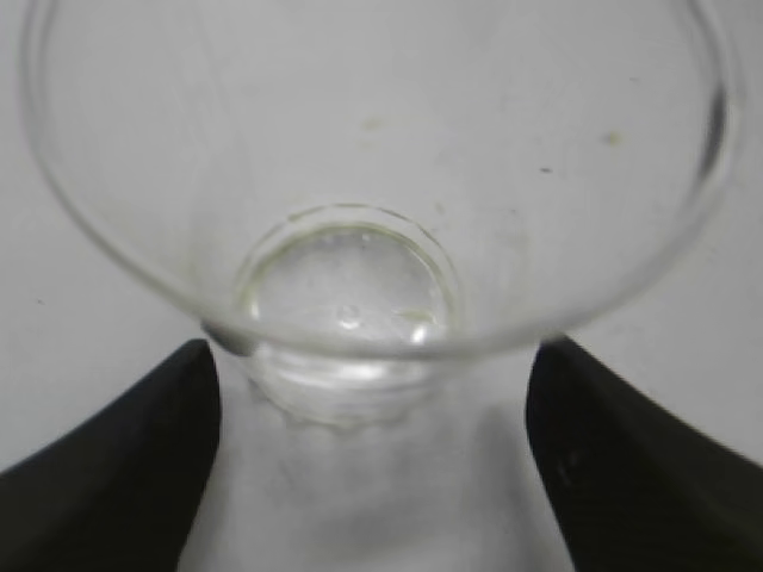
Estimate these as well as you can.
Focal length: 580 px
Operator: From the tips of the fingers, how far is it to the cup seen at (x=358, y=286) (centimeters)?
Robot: 3.5 centimeters
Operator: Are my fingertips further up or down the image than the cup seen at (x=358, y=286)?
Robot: down
